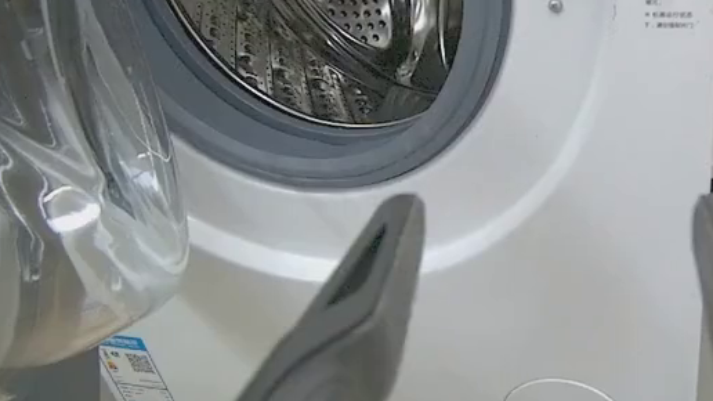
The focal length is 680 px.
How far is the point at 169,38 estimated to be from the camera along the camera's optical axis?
2.029 ft

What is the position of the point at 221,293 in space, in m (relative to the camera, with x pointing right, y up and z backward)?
(-0.112, -0.081, -0.650)

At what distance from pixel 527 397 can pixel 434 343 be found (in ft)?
0.31

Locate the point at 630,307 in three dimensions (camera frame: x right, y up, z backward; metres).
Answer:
(0.202, -0.082, -0.483)

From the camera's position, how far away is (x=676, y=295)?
459mm

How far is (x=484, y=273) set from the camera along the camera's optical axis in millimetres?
521

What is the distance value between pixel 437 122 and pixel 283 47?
1.477 ft

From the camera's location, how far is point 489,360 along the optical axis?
569mm

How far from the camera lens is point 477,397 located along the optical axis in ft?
1.97

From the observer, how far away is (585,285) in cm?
48.8

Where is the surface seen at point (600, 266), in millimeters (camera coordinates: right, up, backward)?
(174, -49, -473)

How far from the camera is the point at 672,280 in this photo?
454 millimetres

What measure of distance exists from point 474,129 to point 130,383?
499mm

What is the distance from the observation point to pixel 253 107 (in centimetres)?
64.0

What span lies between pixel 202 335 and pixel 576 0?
472mm

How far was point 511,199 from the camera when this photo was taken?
493 millimetres
